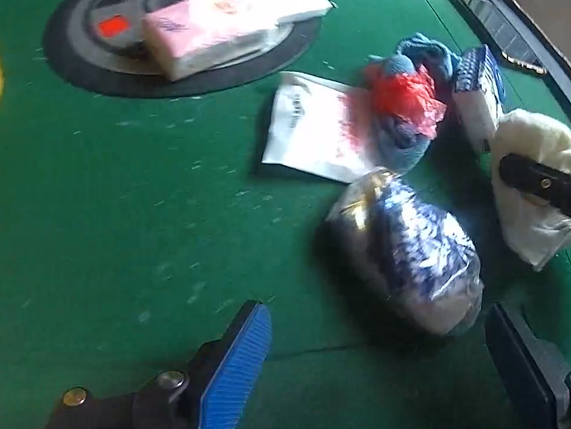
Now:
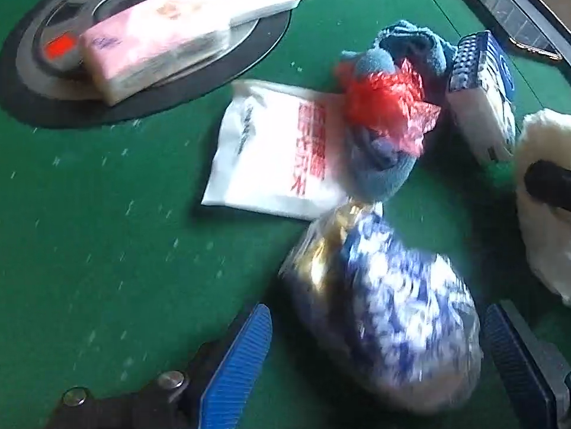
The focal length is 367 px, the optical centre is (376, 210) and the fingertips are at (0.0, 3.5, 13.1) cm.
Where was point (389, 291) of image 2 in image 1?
[417, 229]
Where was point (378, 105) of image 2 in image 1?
[403, 98]
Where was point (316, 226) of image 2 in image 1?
[356, 186]
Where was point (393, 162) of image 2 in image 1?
[412, 143]
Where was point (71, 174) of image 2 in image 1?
[137, 135]
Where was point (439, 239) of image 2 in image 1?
[446, 203]
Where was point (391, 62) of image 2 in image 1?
[412, 65]
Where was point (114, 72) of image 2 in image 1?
[181, 53]
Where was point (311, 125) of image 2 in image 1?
[346, 112]
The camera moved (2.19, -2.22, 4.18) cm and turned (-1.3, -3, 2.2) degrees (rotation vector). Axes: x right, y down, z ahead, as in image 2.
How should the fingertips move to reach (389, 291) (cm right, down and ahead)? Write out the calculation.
In image 1: (417, 229)
Lens distortion: small
Without the rotation = (417, 229) rotated by (1.3, 3, -2.2) degrees = (437, 219)
Parallax in y = 219 − 291 = -72 px
Pixels from centre = 219 − 210 = 9 px
Depth = (focal length × move down − pixels from centre × move ahead) ÷ parallax = (367 × (-2.22) − 9 × 4.18) ÷ (-72) = (-814.74 − 37.62) ÷ (-72) = -852.36 ÷ (-72) = 11.8 cm
Right of the camera = (x − centre x) × depth ÷ focal length = (389 − 376) × 11.8 ÷ 367 = 0.4 cm
Down from the camera = (y − centre y) × depth ÷ focal length = (291 − 210) × 11.8 ÷ 367 = 2.6 cm
Offset = (right, down, depth) − fingertips = (0.4, 2.6, 11.8) − (0.0, 3.5, 13.1) = (0.4, -0.9, -1.3) cm
Between the fingers? maybe
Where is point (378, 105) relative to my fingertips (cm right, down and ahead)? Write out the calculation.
In image 1: (403, 98)
Lens distortion: small
Without the rotation = (403, 98) rotated by (1.3, 3, -2.2) degrees = (418, 87)
Parallax in x = 418 − 378 = 40 px
Pixels from centre = 418 − 376 = 42 px
Depth = (focal length × move right − pixels from centre × move ahead) ÷ parallax = (367 × 2.19 − 42 × 4.18) ÷ 40 = (803.73 − 175.56) ÷ 40 = 628.17 ÷ 40 = 15.7 cm
Right of the camera = (x − centre x) × depth ÷ focal length = (378 − 376) × 15.7 ÷ 367 = 0.1 cm
Down from the camera = (y − centre y) × depth ÷ focal length = (105 − 210) × 15.7 ÷ 367 = -4.5 cm
Offset = (right, down, depth) − fingertips = (0.1, -4.5, 15.7) − (0.0, 3.5, 13.1) = (0.1, -8.0, 2.6) cm
Between the fingers? no
